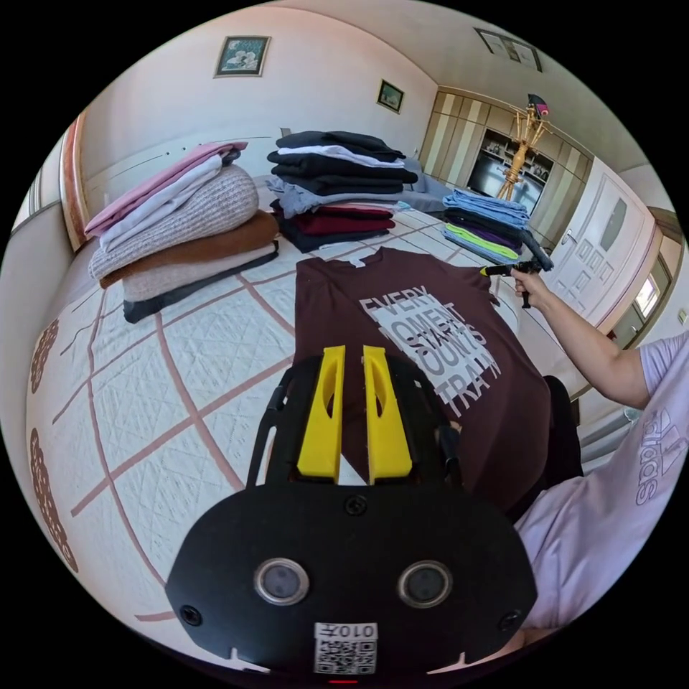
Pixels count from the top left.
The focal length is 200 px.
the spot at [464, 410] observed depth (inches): 11.1
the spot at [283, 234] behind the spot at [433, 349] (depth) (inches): 8.2
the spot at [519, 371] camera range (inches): 14.4
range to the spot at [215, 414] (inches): 9.0
